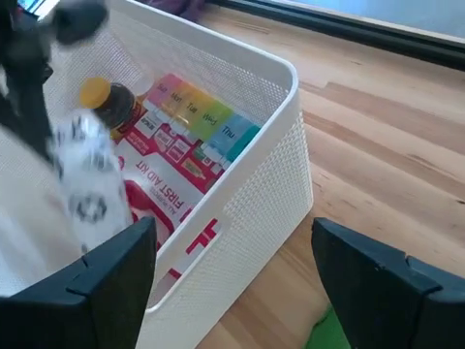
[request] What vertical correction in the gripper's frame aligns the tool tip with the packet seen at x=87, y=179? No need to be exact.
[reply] Go 4cm down.
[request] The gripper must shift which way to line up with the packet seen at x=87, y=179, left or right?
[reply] Left, as far as I can tell.
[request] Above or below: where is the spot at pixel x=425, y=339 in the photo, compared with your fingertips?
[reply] The spot at pixel x=425, y=339 appears below the fingertips in the photo.
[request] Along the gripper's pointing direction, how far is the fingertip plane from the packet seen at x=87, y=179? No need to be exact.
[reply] About 14cm along the axis.
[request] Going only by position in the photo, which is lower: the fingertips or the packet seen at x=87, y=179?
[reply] In the photo, the fingertips appear lower than the packet seen at x=87, y=179.
